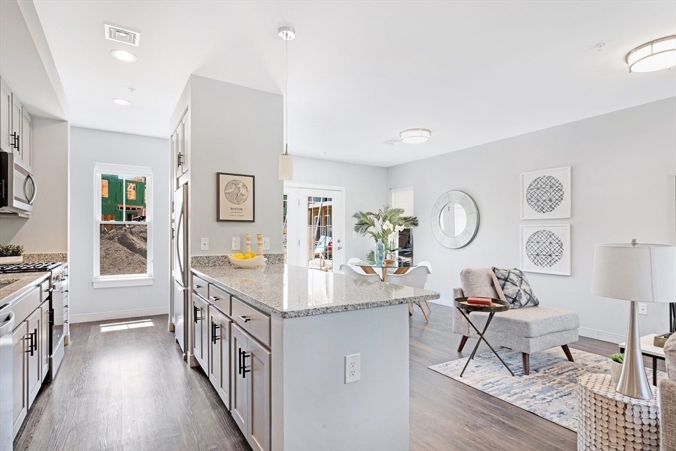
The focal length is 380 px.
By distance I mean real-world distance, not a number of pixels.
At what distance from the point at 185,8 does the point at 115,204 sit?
12.1 feet

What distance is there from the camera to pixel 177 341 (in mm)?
3799

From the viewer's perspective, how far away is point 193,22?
234cm

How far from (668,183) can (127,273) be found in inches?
250

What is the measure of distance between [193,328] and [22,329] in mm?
1245

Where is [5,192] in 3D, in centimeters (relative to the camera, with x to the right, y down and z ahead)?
(-232, -23, 262)

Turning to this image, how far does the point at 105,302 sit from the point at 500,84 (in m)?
5.24

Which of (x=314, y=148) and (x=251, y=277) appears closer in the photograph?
(x=251, y=277)

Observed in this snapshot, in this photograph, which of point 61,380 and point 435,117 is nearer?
point 61,380

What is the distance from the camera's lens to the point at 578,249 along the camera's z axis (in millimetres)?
4359

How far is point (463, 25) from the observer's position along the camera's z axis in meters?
2.37

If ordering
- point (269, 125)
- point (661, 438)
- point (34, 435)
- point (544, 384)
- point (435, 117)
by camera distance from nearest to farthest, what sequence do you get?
point (661, 438), point (34, 435), point (544, 384), point (269, 125), point (435, 117)

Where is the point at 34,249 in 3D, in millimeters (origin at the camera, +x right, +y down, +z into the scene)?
(-2887, 232, 3570)

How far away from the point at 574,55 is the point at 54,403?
441cm

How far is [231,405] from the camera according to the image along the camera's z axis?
2.15 m

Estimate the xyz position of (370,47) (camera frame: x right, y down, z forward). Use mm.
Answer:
(230, -1255, 2641)

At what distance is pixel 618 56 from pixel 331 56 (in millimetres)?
2123

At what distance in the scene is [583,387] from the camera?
6.09 feet

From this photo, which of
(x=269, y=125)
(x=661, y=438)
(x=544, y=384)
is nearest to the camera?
(x=661, y=438)

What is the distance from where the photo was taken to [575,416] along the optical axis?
7.75ft

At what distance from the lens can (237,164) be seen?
3.33 m

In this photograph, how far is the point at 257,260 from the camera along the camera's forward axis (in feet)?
9.97

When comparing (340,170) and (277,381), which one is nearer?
(277,381)
